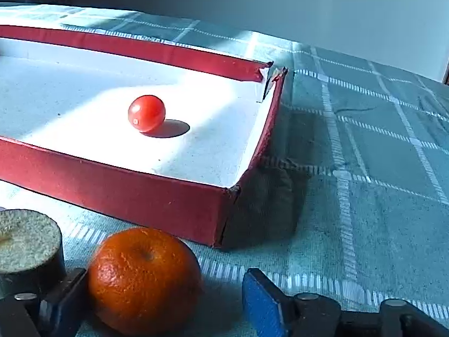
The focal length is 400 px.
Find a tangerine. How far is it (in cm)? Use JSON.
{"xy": [144, 279], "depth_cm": 13.9}
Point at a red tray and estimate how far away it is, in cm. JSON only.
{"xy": [85, 173], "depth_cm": 19.1}
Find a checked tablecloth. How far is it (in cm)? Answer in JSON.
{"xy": [412, 231], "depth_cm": 21.4}
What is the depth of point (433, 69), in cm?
81.7
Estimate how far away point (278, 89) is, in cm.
28.0
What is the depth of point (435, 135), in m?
0.348
